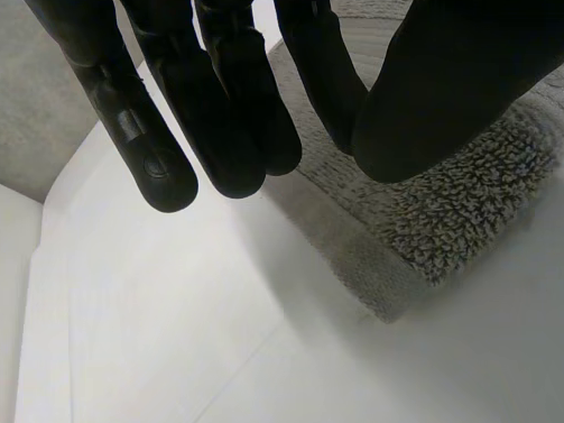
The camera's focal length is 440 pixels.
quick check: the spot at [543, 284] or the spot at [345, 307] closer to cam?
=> spot at [543, 284]
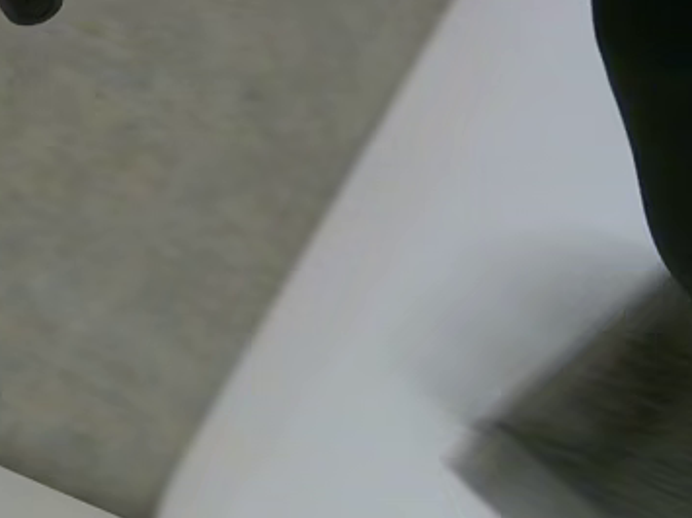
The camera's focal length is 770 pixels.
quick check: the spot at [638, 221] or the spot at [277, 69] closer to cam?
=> spot at [638, 221]
